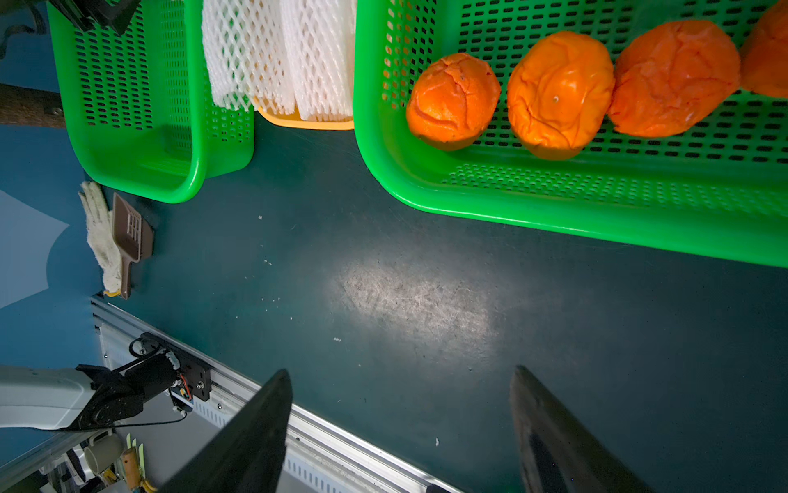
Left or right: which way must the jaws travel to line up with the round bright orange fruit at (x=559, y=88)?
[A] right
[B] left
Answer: [A]
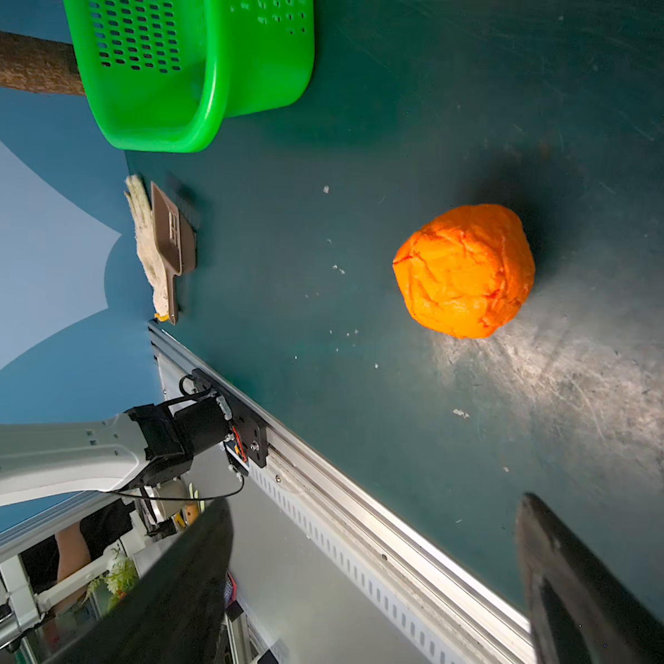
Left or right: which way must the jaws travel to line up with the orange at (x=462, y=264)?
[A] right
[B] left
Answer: [A]
